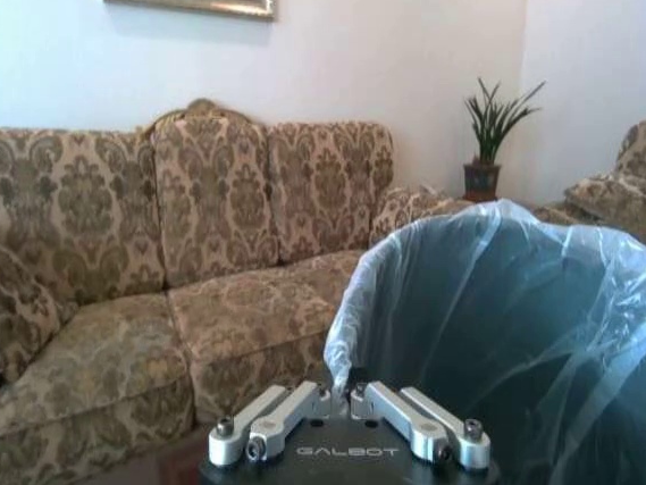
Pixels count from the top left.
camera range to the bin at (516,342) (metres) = 0.271
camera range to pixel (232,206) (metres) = 1.743
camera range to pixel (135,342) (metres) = 1.167
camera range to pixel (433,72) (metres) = 2.651
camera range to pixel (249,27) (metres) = 1.995
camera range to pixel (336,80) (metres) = 2.288
